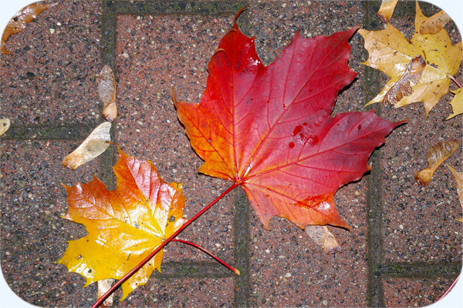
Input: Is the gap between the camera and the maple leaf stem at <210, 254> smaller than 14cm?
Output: No
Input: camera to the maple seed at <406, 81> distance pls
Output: 32.7cm
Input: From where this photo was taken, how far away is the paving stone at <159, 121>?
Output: 33.0cm
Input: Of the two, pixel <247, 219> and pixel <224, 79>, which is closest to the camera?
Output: Pixel <224, 79>
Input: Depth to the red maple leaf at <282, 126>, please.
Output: 29.0cm
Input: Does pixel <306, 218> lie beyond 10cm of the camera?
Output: Yes
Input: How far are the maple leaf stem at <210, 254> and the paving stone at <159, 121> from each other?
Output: 11.5cm
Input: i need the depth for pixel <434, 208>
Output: 33.5cm
